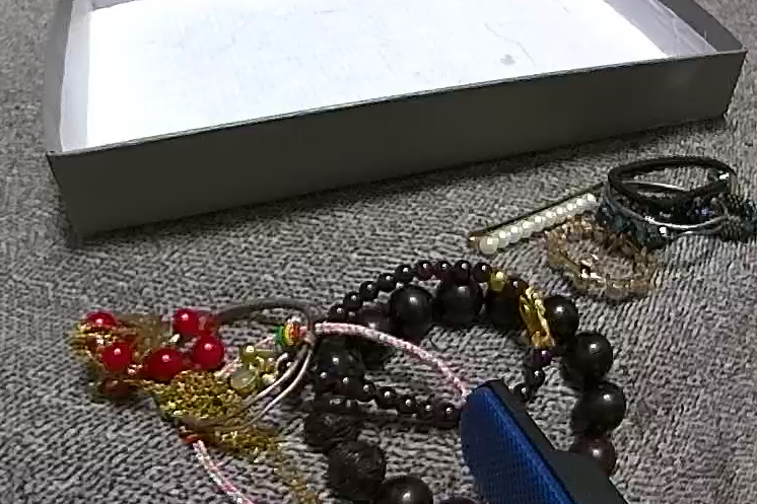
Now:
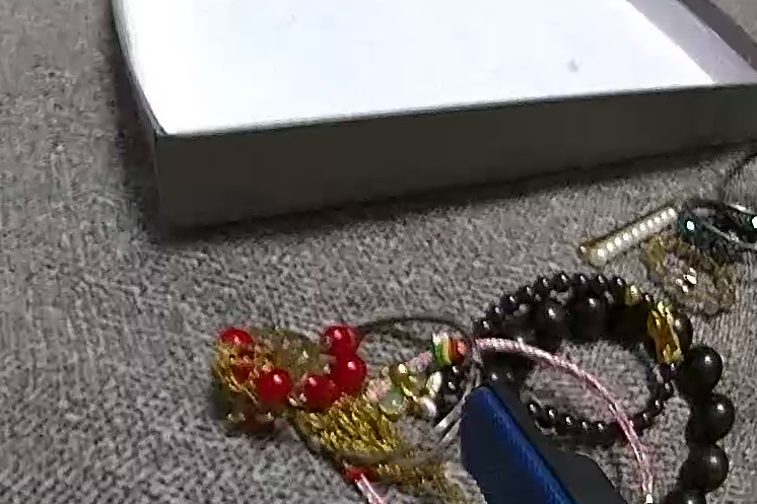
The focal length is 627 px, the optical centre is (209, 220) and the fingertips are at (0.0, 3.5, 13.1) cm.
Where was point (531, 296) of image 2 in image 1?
[391, 284]
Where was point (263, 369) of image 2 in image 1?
[108, 343]
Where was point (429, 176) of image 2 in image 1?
[317, 177]
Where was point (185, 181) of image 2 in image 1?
[82, 192]
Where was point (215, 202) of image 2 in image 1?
[113, 209]
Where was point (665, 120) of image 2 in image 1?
[589, 103]
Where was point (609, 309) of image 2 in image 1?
[480, 296]
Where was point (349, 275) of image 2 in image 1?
[228, 269]
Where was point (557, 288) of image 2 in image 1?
[420, 276]
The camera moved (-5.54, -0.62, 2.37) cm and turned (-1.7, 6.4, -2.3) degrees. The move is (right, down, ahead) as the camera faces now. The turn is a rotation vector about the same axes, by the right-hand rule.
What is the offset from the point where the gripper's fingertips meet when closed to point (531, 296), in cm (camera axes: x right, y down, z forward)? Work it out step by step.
Match in image 1: (391, 284)
Lens distortion: too large to triangulate
Depth by eye ≈ 15.1 cm
Right of the camera ≈ 8.6 cm
Down from the camera ≈ 2.0 cm
Offset = (right, down, depth) − fingertips = (8.6, 2.0, 15.1) − (0.0, 3.5, 13.1) = (8.6, -1.5, 2.0) cm
Between the fingers? no
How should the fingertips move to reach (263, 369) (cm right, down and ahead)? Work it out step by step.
Match in image 1: (108, 343)
Lens distortion: small
Without the rotation = (108, 343) rotated by (1.7, -6.4, 2.3) degrees = (31, 321)
Shift in x = 31 − 263 = -232 px
Pixels from centre = 31 − 209 = -178 px
Depth = (focal length × move right − pixels from centre × move ahead) ÷ shift = (627 × (-5.54) − (-178) × 2.37) ÷ (-232) = (-3473.58 − (-421.86)) ÷ (-232) = -3051.72 ÷ (-232) = 13.2 cm
Right of the camera = (x − centre x) × depth ÷ focal length = (263 − 209) × 13.2 ÷ 627 = 1.1 cm
Down from the camera = (y − centre y) × depth ÷ focal length = (369 − 220) × 13.2 ÷ 627 = 3.1 cm
Offset = (right, down, depth) − fingertips = (1.1, 3.1, 13.2) − (0.0, 3.5, 13.1) = (1.1, -0.4, 0.1) cm
Between the fingers? yes
